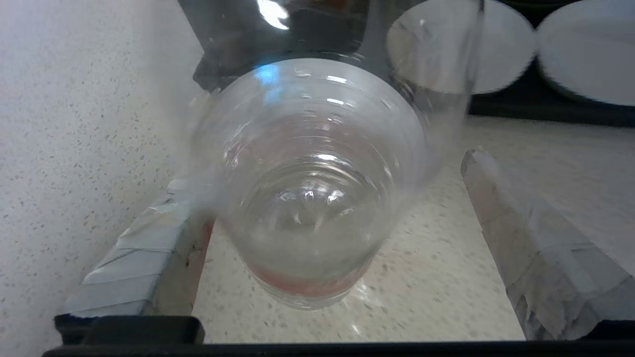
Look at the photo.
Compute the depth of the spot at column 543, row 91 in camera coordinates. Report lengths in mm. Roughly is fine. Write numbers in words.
two hundred nine millimetres
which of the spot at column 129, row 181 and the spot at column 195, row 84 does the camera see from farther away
the spot at column 195, row 84
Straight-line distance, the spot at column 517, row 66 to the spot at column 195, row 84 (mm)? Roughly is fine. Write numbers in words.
two hundred forty-seven millimetres
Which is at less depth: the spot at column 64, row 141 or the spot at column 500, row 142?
the spot at column 500, row 142
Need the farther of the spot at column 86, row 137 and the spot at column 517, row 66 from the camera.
the spot at column 86, row 137
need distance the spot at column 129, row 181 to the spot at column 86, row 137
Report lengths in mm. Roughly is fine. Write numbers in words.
seventy millimetres
